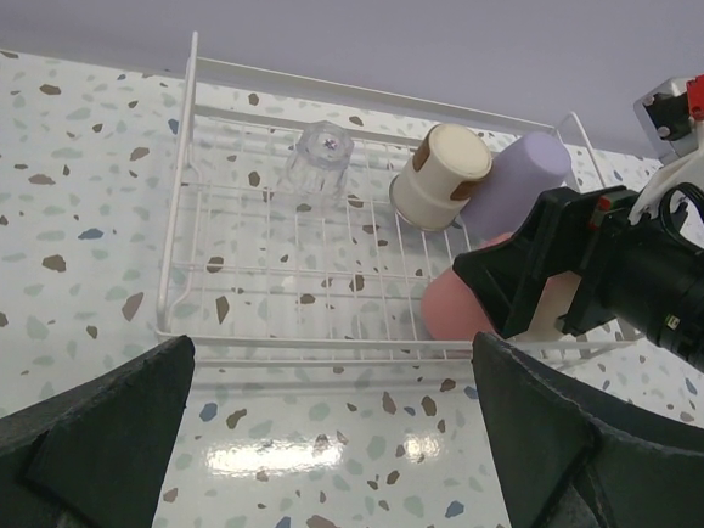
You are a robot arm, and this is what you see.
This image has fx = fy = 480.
How far is the spot at (x=5, y=43) located from the spot at (x=63, y=348)? [inches]
about 13.9 in

For this image, determine the depth of the spot at (x=474, y=106). [inches]
about 26.2 in

distance from camera to the spot at (x=245, y=164)? [inches]
about 20.2 in

does the spot at (x=63, y=348) exceed 7 in in distance from the camera
yes

How far do you reckon the spot at (x=439, y=415) is from the spot at (x=251, y=402)? [inches]
about 6.9 in

Which object, the spot at (x=5, y=43) or the spot at (x=251, y=402), has more distance to the camera?
the spot at (x=5, y=43)

